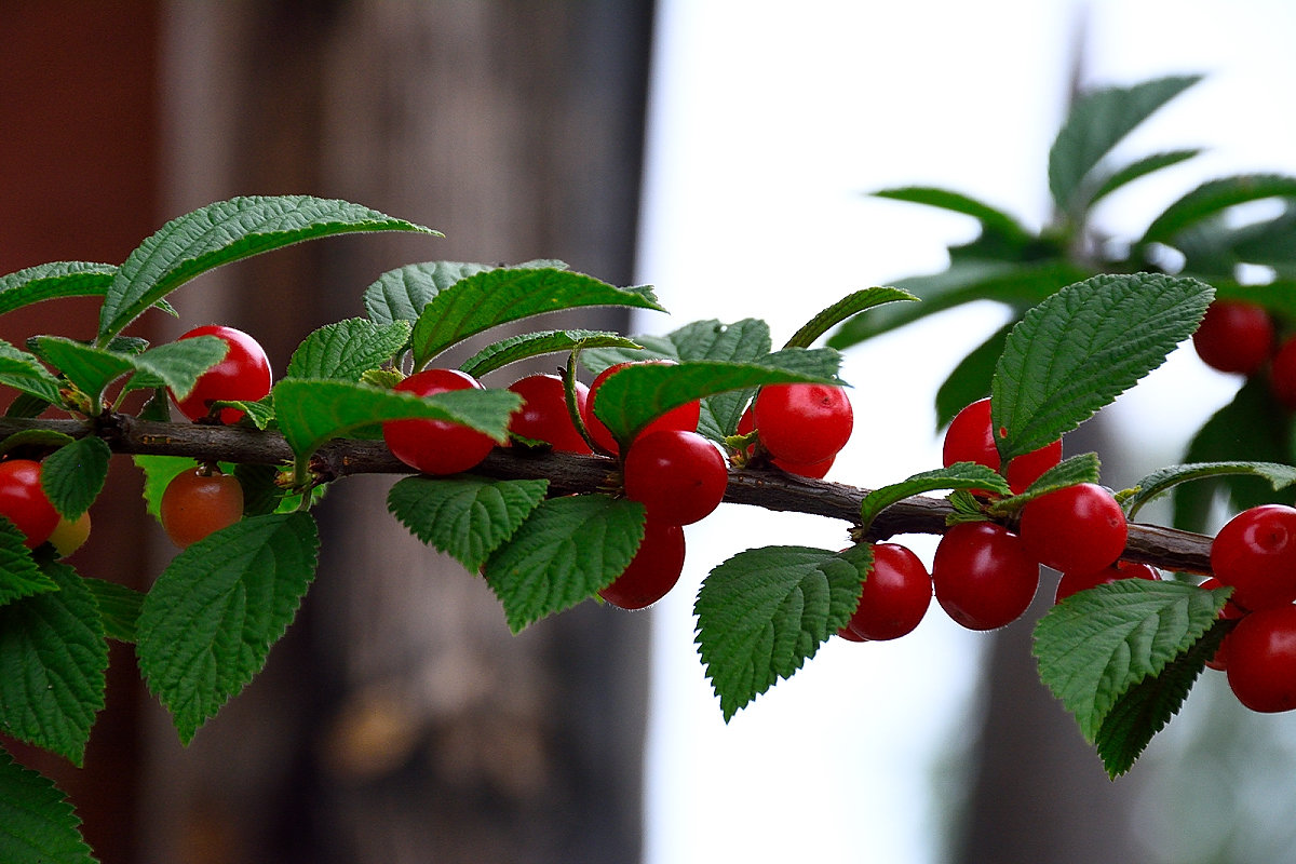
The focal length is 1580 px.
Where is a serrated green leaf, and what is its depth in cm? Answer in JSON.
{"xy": [228, 245], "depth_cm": 15.4}
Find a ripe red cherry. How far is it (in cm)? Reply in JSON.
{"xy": [986, 450], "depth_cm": 17.7}
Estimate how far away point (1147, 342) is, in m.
0.165
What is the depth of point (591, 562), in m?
0.151
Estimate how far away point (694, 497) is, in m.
0.160
